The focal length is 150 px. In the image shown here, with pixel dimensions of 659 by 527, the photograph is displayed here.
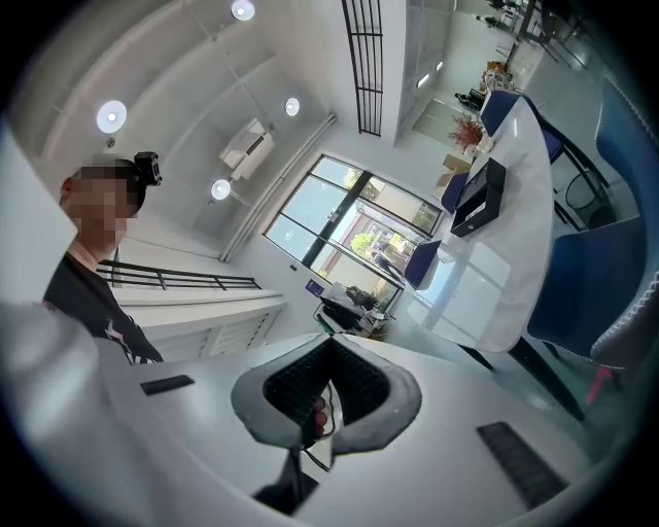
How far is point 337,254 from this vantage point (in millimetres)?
4259

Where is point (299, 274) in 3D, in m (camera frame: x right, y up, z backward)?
(-0.899, -0.362, -4.201)

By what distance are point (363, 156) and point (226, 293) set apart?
504.7cm

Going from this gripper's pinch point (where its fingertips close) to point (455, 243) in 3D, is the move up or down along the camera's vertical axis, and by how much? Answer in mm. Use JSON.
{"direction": "up", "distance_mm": 131}

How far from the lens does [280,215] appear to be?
15.234 ft

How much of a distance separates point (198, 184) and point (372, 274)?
522.0cm

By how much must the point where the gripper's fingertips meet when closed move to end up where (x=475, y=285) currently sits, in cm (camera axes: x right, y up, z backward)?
(38.0, -1.1, -21.2)

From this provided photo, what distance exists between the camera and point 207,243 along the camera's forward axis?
3.95m

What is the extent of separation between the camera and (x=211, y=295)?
248.2 centimetres

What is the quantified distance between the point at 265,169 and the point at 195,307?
13.941ft

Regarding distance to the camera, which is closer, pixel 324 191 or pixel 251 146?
pixel 251 146

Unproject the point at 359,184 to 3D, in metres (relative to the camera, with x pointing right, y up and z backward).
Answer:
(0.825, 2.260, -4.295)

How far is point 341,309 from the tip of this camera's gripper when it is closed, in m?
3.34

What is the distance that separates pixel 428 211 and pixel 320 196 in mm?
3162

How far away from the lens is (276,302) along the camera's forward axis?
3933 mm

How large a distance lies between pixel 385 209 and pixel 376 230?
64.3cm

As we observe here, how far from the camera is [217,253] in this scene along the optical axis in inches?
161.67

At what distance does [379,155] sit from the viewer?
3946 millimetres

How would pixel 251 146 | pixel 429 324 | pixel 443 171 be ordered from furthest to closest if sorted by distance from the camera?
pixel 443 171
pixel 251 146
pixel 429 324

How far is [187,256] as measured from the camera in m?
3.15

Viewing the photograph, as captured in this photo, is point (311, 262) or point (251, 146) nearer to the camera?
point (251, 146)

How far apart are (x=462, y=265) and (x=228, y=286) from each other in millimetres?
4312

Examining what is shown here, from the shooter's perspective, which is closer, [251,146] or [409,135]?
[251,146]

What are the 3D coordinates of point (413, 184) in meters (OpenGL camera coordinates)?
(2.202, 2.068, -3.687)

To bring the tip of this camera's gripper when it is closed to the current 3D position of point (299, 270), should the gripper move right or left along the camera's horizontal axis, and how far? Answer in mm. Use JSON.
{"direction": "left", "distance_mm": 894}

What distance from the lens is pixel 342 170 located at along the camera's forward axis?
14.665ft

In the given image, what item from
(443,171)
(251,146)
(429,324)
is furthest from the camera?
(443,171)
